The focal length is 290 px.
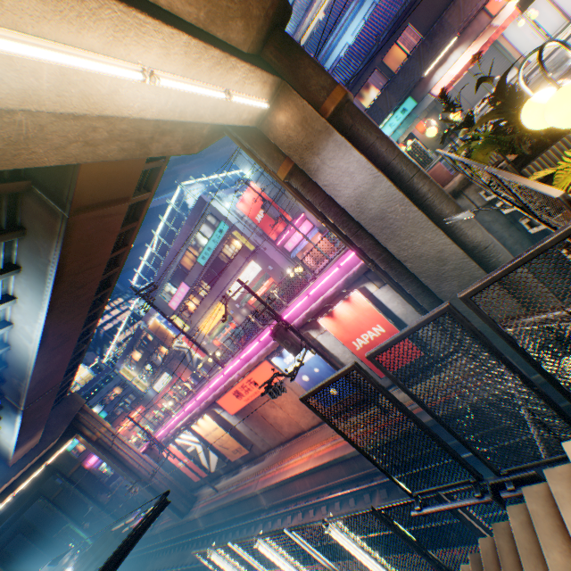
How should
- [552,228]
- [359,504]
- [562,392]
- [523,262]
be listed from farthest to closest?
[359,504] > [552,228] > [562,392] > [523,262]

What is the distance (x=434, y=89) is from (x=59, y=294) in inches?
884

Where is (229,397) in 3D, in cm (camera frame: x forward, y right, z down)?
(2025, -396, 794)

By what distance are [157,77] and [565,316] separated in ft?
20.7

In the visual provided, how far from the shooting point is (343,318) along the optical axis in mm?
13672

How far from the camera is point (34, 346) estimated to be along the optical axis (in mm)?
11586

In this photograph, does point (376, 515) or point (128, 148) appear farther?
point (128, 148)

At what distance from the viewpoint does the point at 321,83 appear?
841 centimetres

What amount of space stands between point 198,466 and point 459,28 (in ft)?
118

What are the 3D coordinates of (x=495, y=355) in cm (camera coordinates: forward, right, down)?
(300, 220, 73)

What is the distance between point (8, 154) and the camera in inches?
171

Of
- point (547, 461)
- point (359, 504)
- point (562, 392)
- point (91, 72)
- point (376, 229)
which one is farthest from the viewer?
point (359, 504)

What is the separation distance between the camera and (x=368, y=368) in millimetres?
14469

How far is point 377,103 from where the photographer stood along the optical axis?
18.1 meters

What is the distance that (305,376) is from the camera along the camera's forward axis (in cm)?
1616

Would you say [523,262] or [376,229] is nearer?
[523,262]

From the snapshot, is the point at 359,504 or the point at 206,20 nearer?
the point at 206,20

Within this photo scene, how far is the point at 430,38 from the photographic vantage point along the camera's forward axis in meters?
16.0

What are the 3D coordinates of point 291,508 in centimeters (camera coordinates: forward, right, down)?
(1644, 33, 1282)

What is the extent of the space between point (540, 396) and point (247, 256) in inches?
1017

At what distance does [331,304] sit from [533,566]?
414 inches

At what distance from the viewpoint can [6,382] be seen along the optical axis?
14.2 m

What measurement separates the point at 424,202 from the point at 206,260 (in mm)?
24146
